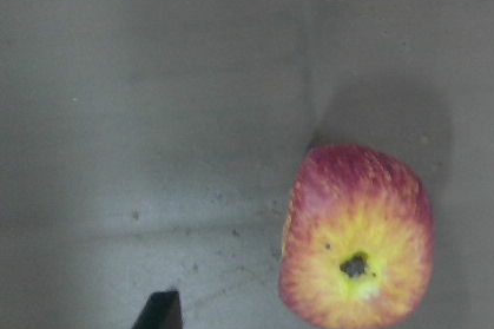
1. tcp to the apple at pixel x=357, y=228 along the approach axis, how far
Around 0.030m to go.
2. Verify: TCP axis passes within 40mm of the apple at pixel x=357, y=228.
yes
